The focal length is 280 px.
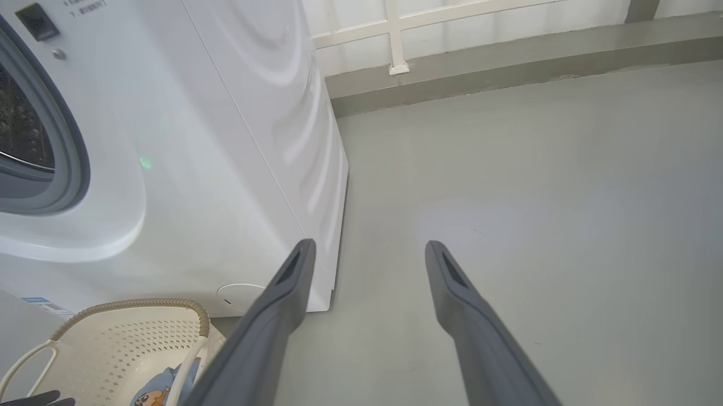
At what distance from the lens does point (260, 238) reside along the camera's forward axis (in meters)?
0.322

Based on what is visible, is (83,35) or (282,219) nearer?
(83,35)

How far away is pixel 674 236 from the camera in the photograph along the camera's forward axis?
1.408ft

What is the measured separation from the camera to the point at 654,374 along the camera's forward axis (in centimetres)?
31.4

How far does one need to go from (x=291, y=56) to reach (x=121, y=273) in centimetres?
40.3

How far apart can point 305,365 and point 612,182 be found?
65.5 cm

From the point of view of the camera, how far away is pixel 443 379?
0.364m

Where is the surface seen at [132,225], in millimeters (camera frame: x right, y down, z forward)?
(-276, 30, 330)

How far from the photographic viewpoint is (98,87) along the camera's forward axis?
213 millimetres

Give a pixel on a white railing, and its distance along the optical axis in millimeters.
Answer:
(395, 62), 959 millimeters

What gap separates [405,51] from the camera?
106.6cm

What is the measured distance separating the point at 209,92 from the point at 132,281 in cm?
34.8

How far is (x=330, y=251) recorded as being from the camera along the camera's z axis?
49.7 cm

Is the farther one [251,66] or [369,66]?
[369,66]

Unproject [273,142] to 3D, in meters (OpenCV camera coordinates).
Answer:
(-0.103, -0.069, 0.328)

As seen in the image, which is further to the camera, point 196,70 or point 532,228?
point 532,228

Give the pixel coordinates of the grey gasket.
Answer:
[74, 164]

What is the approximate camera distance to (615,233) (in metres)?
0.458

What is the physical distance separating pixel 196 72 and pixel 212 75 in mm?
19
